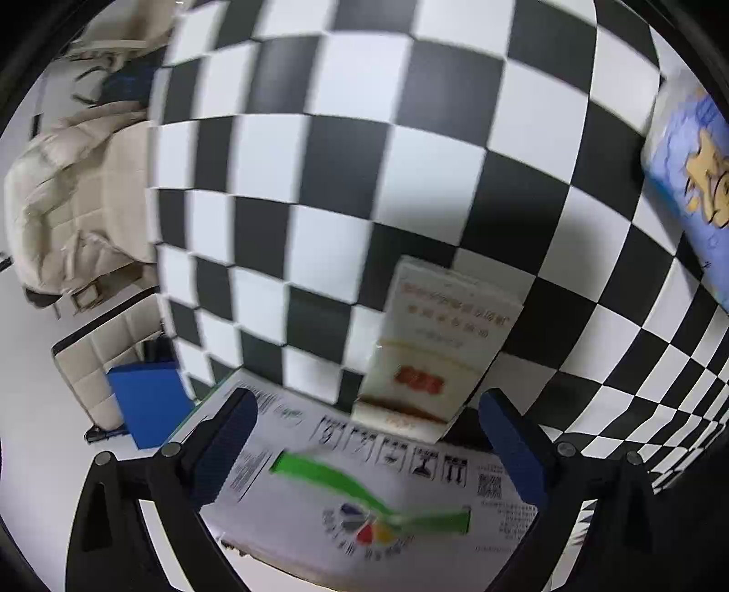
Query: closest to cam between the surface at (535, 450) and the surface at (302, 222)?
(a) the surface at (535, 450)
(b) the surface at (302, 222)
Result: (a)
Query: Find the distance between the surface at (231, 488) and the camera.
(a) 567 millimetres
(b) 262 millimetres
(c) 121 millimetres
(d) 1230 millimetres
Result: (c)
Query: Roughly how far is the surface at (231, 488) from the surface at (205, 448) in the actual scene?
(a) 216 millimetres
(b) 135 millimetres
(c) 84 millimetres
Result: (c)
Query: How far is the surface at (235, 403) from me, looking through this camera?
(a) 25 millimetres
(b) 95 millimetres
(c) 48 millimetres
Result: (b)
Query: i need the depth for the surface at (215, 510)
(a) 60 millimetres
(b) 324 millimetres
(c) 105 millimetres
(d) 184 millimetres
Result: (c)
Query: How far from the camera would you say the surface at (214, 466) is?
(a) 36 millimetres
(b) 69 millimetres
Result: (b)
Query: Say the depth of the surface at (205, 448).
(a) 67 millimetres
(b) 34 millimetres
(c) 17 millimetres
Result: (a)
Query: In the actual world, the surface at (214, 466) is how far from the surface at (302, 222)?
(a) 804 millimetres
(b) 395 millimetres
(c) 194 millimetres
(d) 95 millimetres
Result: (d)
